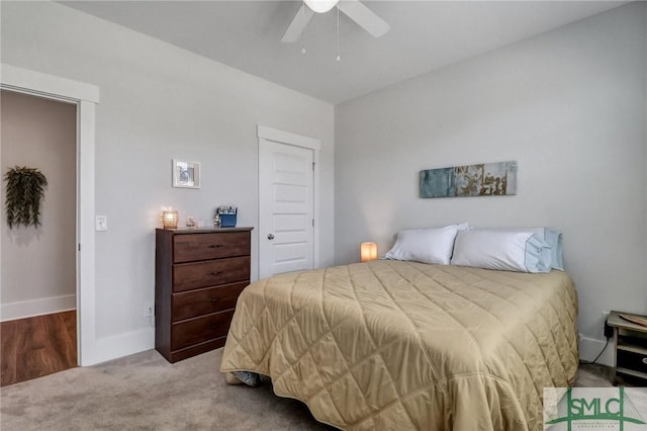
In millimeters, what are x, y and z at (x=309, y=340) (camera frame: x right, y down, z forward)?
(-70, 637, 1552)

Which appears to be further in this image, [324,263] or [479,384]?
[324,263]

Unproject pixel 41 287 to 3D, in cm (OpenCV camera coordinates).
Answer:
(-327, 84, 353)

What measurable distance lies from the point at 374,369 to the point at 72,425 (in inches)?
66.3

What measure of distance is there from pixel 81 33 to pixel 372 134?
2.96 metres

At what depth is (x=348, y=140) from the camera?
419cm

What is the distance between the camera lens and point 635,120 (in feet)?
7.23

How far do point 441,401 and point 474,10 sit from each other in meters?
2.64

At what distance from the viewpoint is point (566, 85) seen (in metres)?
2.49

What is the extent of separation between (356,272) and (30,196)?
3.74 metres

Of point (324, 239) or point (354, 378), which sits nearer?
point (354, 378)

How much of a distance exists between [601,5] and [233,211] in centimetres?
345

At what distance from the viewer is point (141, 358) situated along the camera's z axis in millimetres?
2475

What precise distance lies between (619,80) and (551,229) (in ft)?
3.92

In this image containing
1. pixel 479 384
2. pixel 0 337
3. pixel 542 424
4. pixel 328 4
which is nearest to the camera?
pixel 479 384

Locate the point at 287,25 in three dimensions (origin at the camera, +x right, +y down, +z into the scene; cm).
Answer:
(-30, -158, 254)

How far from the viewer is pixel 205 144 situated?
9.97ft

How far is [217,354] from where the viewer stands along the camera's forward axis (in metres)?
2.56

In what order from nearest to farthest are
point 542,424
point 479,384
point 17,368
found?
point 479,384 → point 542,424 → point 17,368

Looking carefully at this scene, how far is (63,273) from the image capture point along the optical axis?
3.69 metres

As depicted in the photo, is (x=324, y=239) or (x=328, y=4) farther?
(x=324, y=239)

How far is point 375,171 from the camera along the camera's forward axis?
3852 millimetres

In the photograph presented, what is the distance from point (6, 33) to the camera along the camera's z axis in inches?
81.8
